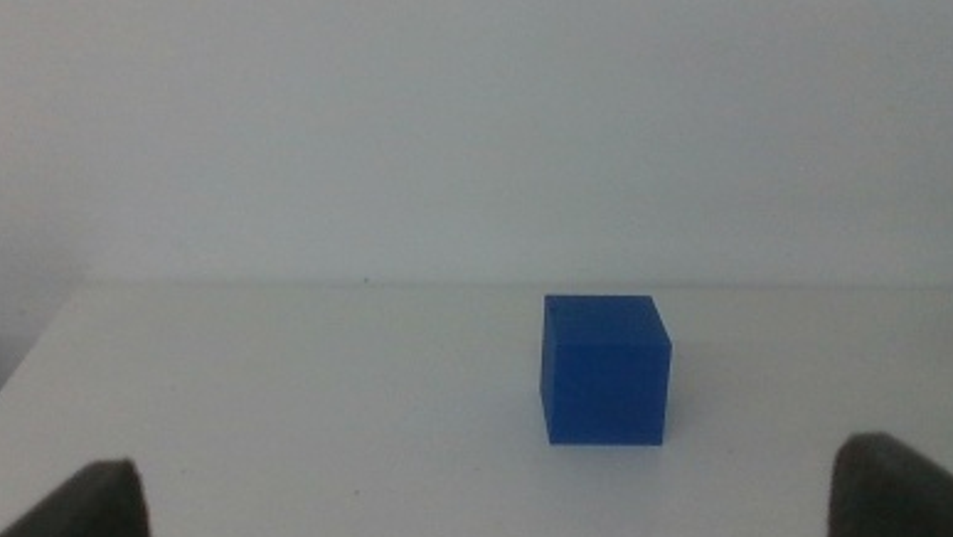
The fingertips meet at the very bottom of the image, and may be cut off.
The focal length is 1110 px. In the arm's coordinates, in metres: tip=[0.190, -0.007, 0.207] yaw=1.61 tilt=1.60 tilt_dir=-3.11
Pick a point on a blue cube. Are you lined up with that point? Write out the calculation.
Blue cube: at (604, 368)
Spot straight below the gripper: below the picture
Gap right in the picture ~ 0.061 m
Gap up in the picture ~ 0.333 m
Picture right, in the arm's axes = (cos(yaw), sin(yaw)) = (cos(1.61), sin(1.61)) = (-0.039, 0.999)
Picture up, in the arm's axes = (-sin(yaw), cos(yaw)) = (-0.999, -0.039)
Move = gap right * picture right + gap up * picture up = 0.061 * (-0.039, 0.999) + 0.333 * (-0.999, -0.039) = (-0.335, 0.048) m
New position = tip + move = (0.190, -0.007) + (-0.335, 0.048) = (-0.145, 0.041) m
Distance to move = sqrt((-0.335)**2 + 0.048**2) = 0.338 m
Lined up (within 0.02 m)? 0.338 >= 0.02, so no
